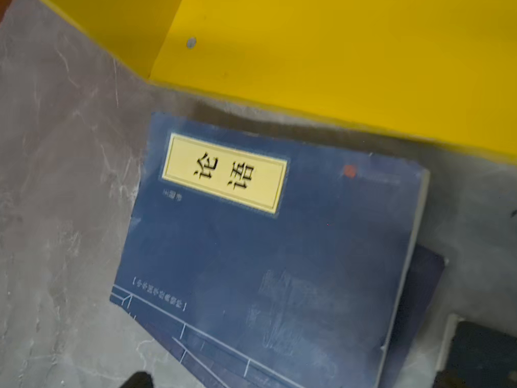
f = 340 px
- I'm trying to figure out which is smaller in real life, the yellow label or the navy book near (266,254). Which is it?
- the yellow label
- Moving the navy book toward the yellow label: up or down, as seen in the picture?
- up
